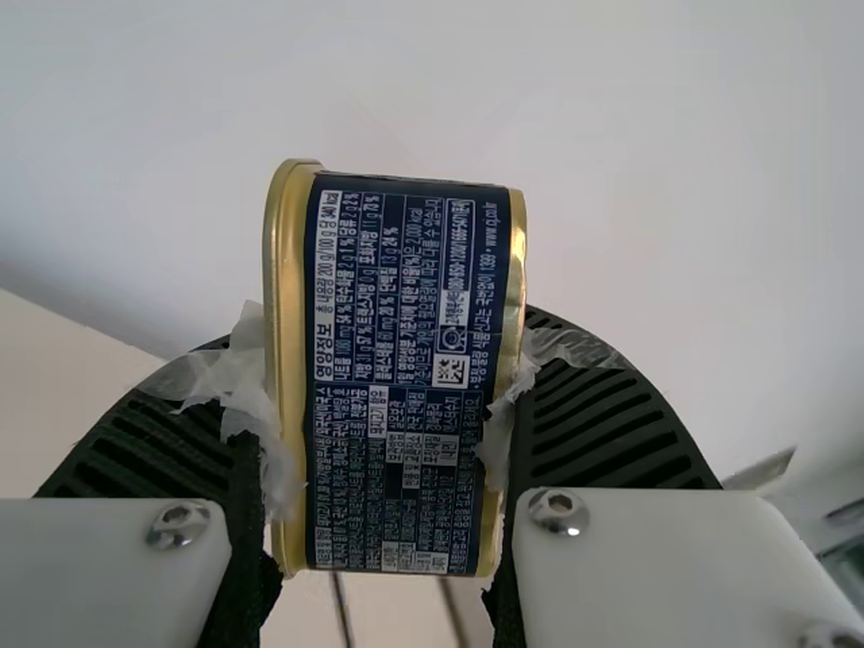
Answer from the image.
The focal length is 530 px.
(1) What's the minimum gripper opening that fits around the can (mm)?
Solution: To fit around the can, the fingers should spread 47 millimetres.
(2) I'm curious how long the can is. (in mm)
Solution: From one end to the other, the can is roughly 81 millimetres.
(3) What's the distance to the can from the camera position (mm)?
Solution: The can appears at a camera distance of 98 millimetres.
